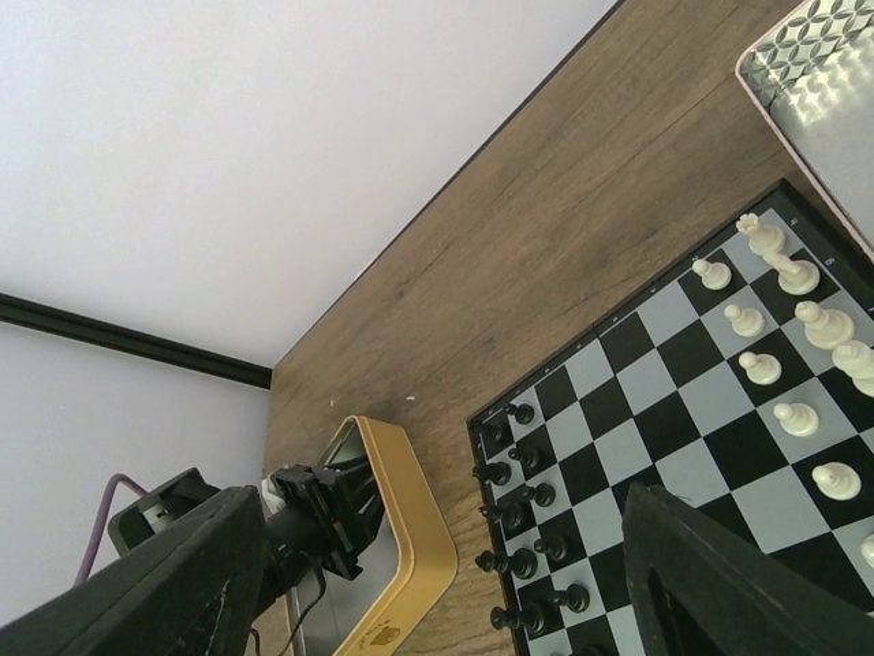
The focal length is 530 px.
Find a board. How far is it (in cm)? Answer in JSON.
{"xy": [647, 399], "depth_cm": 32.3}
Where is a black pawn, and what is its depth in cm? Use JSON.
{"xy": [523, 413], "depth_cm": 39.3}
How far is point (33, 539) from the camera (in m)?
0.657
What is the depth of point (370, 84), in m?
0.560
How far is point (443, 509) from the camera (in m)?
0.465
